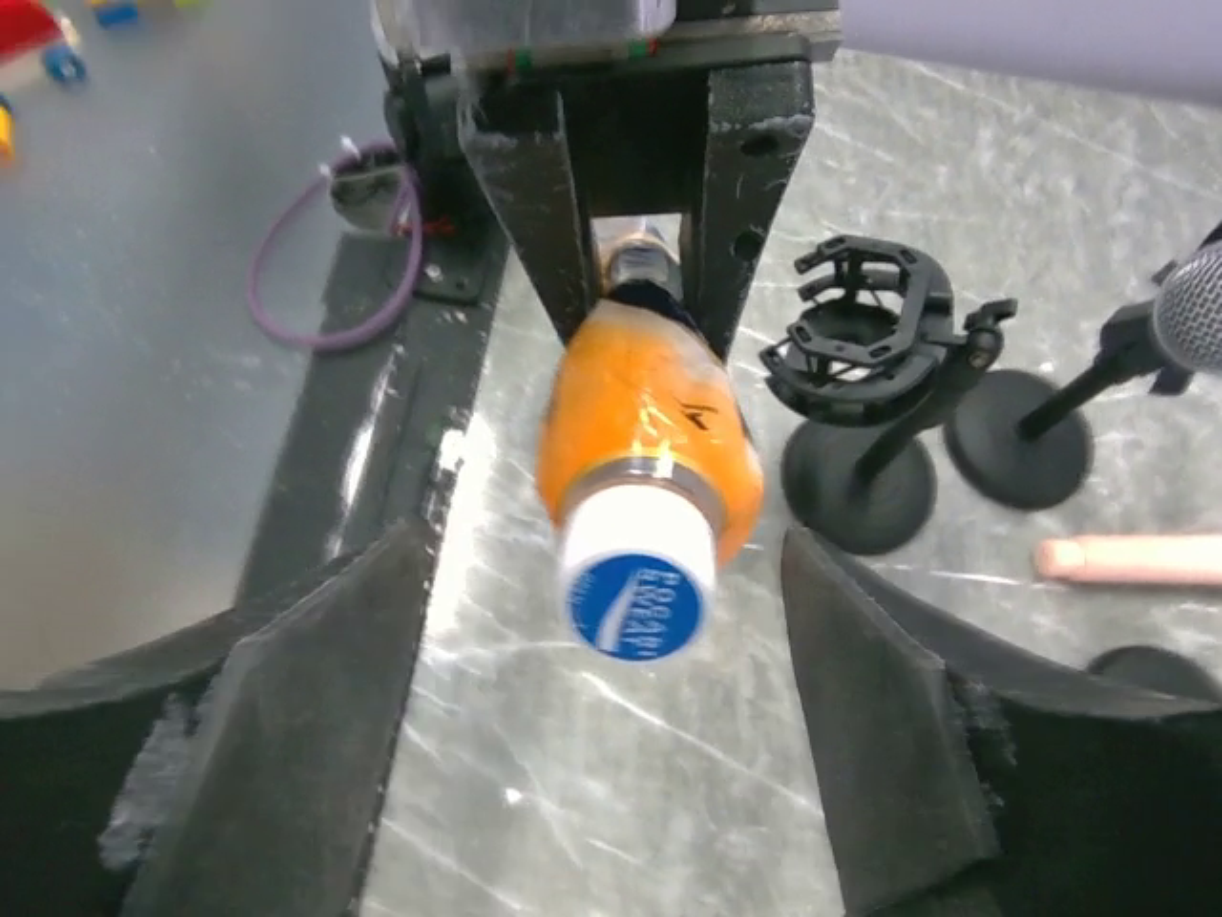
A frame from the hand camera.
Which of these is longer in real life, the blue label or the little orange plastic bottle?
little orange plastic bottle

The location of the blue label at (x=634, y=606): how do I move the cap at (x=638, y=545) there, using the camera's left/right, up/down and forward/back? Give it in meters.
0.00 left / 0.01 down / 0.00 forward

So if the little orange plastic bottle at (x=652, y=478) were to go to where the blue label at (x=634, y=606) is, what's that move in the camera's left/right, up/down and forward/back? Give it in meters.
0.00 left / 0.02 down / 0.01 back

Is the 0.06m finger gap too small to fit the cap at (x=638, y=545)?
no

